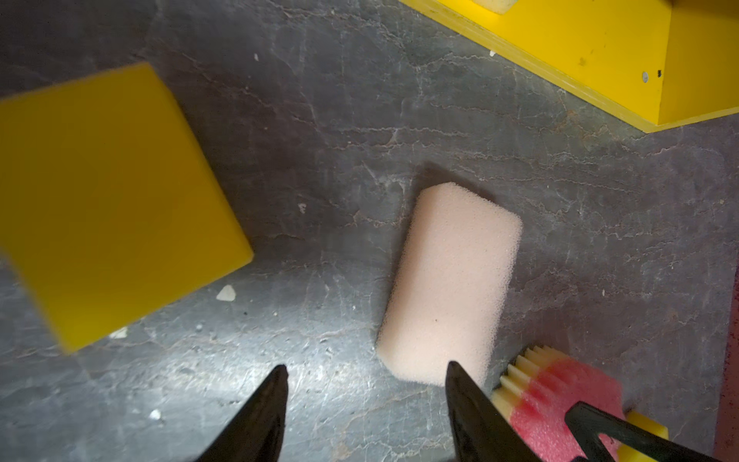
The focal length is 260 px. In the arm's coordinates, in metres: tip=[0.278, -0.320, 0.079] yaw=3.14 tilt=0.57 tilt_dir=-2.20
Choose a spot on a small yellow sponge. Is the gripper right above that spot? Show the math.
Small yellow sponge: pixel (121, 231)
Spot straight below the gripper: (324, 317)
Error right in the picture ≈ -0.084 m
Error up in the picture ≈ 0.050 m
Picture right, in the arm's axes = (cos(yaw), sin(yaw)) = (cos(3.14), sin(3.14)) = (-1.000, 0.002)
Picture up, in the arm's axes = (-sin(yaw), cos(yaw)) = (-0.002, -1.000)
Move = error right · picture right + error up · picture up = -0.084 · (-1.000, 0.002) + 0.050 · (-0.002, -1.000) = (0.084, -0.050) m
Target = tip + move = (0.278, -0.320) + (0.084, -0.050) = (0.362, -0.370) m
Distance to move = √(0.084² + (-0.050)²) = 0.098 m
Lined up (within 0.02 m)? 0.098 ≥ 0.02, so no
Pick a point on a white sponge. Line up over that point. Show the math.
White sponge: pixel (445, 307)
Spot straight below the gripper: (324, 317)
Error right in the picture ≈ 0.068 m
Error up in the picture ≈ 0.005 m
Picture right, in the arm's axes = (cos(yaw), sin(yaw)) = (cos(3.14), sin(3.14)) = (-1.000, 0.002)
Picture up, in the arm's axes = (-sin(yaw), cos(yaw)) = (-0.002, -1.000)
Move = error right · picture right + error up · picture up = 0.068 · (-1.000, 0.002) + 0.005 · (-0.002, -1.000) = (-0.068, -0.005) m
Target = tip + move = (0.278, -0.320) + (-0.068, -0.005) = (0.210, -0.325) m
Distance to move = √((-0.068)² + (-0.005)²) = 0.068 m
Lined up before moving (within 0.02 m)? 0.068 ≥ 0.02, so no
